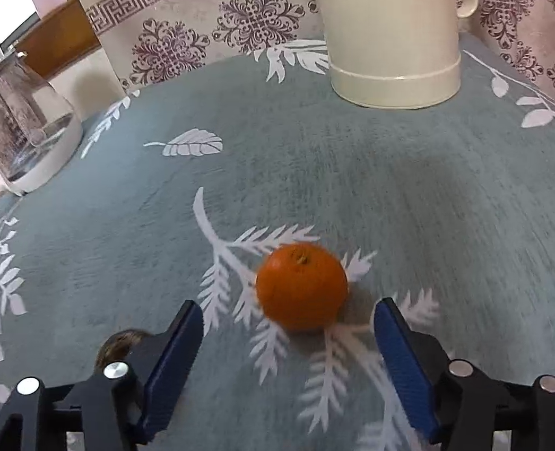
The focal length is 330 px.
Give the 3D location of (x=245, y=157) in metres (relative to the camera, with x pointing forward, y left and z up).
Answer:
(0.242, 0.024, 0.051)

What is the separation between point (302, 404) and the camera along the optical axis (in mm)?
121

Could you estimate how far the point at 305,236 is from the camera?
0.584ft

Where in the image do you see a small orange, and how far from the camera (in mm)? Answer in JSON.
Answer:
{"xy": [302, 287], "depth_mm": 129}

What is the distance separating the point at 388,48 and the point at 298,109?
0.314ft

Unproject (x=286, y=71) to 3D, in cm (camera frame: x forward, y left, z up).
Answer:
(33.4, -0.9, 17.0)

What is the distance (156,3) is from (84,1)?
118 mm

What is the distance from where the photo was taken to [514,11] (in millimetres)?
296

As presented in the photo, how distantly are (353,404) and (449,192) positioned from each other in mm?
126

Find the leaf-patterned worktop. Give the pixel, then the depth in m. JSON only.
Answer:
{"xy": [398, 167], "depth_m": 0.193}

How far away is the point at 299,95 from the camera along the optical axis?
0.291 m

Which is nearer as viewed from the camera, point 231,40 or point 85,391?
point 85,391

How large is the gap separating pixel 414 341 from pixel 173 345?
0.232ft

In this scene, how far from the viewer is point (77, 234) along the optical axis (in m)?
0.251

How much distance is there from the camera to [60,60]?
18.52 inches

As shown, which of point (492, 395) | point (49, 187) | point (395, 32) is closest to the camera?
point (492, 395)

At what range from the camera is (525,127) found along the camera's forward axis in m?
0.177

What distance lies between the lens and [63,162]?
1.261 feet

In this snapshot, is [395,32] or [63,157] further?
[63,157]
